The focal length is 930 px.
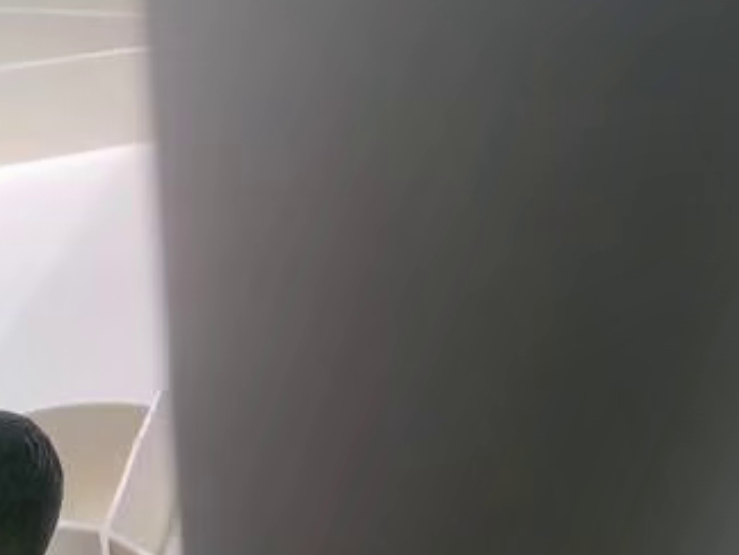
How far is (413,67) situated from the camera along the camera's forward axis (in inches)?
1.74

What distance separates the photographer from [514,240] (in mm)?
45

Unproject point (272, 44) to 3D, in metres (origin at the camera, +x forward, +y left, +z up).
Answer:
(0.050, 0.005, 0.012)

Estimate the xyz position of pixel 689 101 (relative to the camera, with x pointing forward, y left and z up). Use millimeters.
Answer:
(43, -14, 7)

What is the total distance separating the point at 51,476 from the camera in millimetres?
88

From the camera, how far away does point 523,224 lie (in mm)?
44

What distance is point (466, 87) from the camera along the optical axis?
1.70 inches

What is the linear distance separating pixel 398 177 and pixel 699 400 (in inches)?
0.77

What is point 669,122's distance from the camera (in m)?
0.043

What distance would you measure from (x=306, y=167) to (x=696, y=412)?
0.024 metres

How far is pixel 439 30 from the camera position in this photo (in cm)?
4.3

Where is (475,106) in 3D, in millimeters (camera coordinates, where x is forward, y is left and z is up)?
(43, -5, 8)

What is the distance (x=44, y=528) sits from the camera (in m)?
0.086

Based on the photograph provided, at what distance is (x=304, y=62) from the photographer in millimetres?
49
